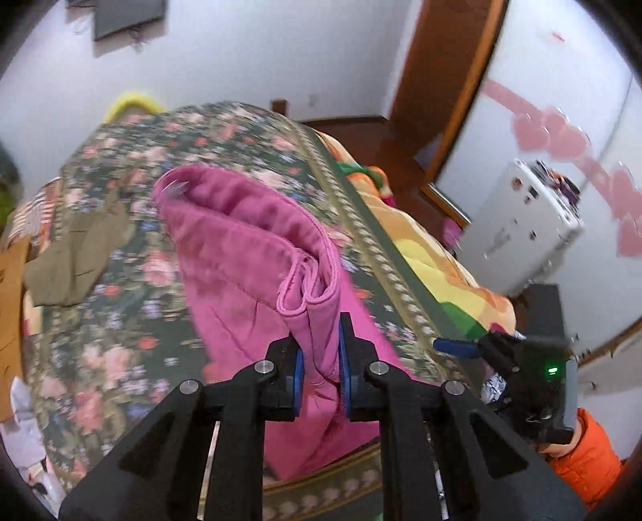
the surface at (141, 172) distance to camera (inches) ... 17
camera range to the surface at (131, 297) (inches) ... 9
distance from camera to the surface at (178, 341) (inches) ... 9
the surface at (148, 351) depth value (inches) ... 8
distance from camera to the surface at (386, 330) (inches) ... 11
3D distance between the surface at (178, 341) and the surface at (141, 172) (inches) ... 18
further back: the surface at (125, 177) or the surface at (375, 461) ... surface at (125, 177)
